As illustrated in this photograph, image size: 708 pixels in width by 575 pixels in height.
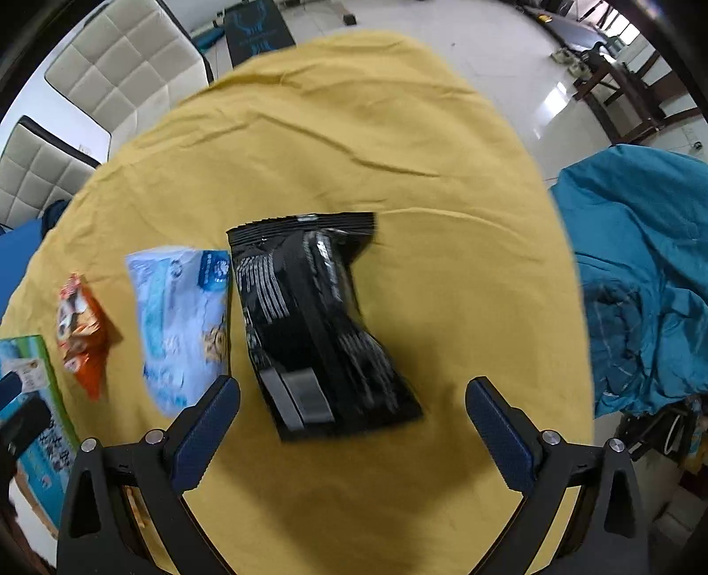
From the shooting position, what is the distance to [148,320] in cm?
10.9

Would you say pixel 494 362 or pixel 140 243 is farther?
pixel 140 243

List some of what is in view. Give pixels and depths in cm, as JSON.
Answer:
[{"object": "black pack", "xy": [314, 327], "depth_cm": 12.1}, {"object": "blue pack", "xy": [182, 319], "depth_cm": 11.8}]

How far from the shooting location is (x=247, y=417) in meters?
0.14

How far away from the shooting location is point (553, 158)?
840 millimetres

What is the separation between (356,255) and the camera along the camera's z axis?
0.13 metres

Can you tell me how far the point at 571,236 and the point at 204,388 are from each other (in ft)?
1.87

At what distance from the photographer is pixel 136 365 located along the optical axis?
0.15 m

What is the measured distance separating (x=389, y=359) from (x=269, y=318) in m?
0.06

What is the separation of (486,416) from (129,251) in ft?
0.79

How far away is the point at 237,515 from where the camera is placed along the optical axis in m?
0.15

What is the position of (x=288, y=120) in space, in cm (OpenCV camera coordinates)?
(-3.9, -11.1, 13.7)

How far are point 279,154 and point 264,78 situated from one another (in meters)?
0.08

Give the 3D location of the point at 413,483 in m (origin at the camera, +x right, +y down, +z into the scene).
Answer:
(0.038, 0.112, 0.136)

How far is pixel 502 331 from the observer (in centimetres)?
12.7

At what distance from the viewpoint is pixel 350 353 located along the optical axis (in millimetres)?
123
